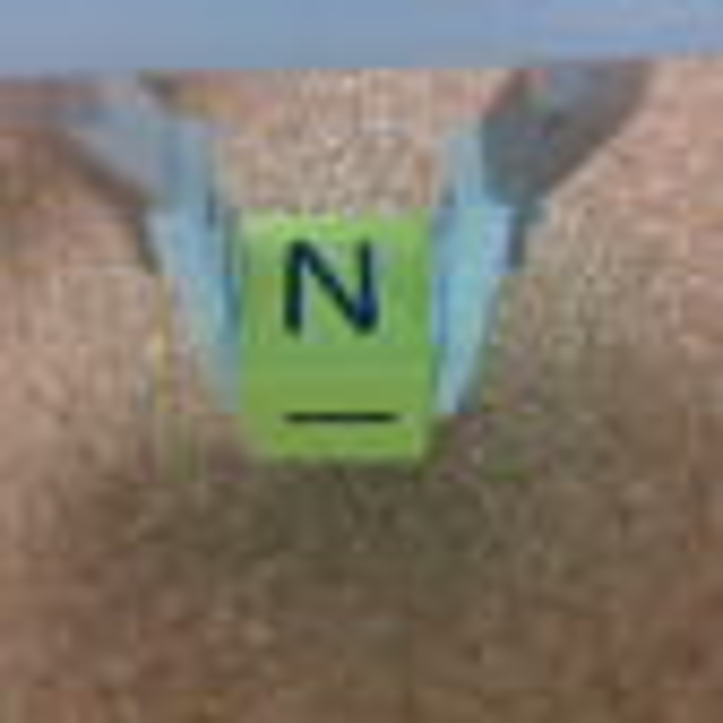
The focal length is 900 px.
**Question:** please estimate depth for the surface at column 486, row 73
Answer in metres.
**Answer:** Roughly 0.272 m from the viewpoint.

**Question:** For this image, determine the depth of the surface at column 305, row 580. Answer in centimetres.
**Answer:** I'd say 19.6 cm.

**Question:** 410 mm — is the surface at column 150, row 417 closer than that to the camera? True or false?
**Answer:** true

